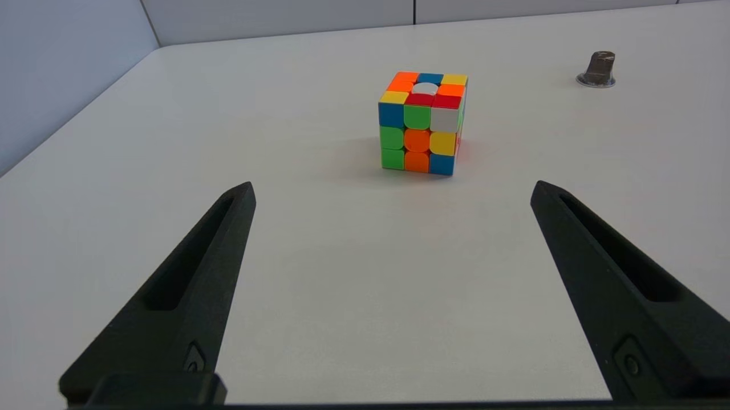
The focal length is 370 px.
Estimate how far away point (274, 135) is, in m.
0.347
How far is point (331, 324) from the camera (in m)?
0.194
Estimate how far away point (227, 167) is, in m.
0.312
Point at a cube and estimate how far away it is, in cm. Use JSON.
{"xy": [422, 104], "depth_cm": 24.7}
